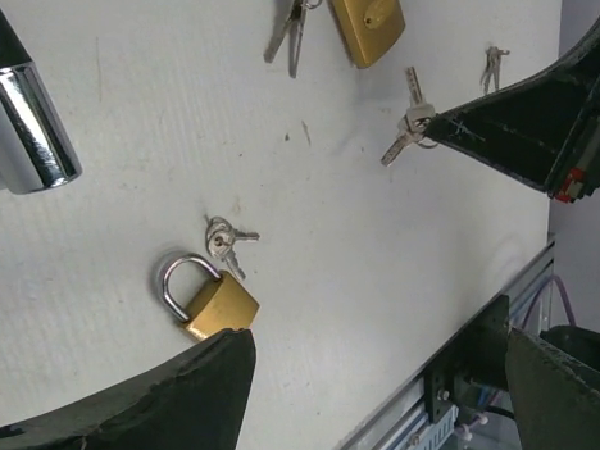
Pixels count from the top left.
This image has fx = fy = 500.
Moving the loose key at (491, 60) over to the chrome cylinder lock at (23, 125) requires a horizontal shift in the frame to the left.
Distance to the camera of the chrome cylinder lock at (23, 125), compared with the loose key at (491, 60): closer.
